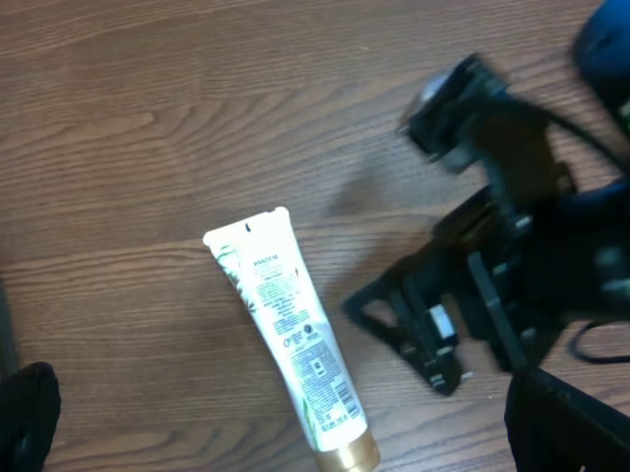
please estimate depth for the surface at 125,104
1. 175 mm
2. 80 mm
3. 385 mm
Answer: 3
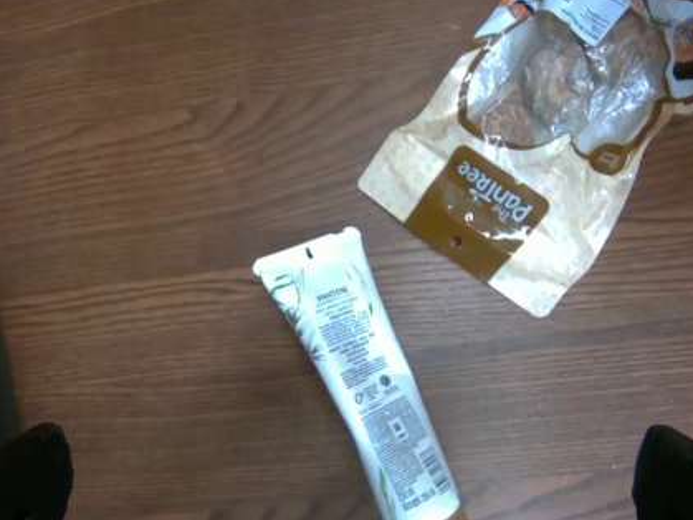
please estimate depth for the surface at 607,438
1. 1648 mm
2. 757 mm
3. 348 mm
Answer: 3
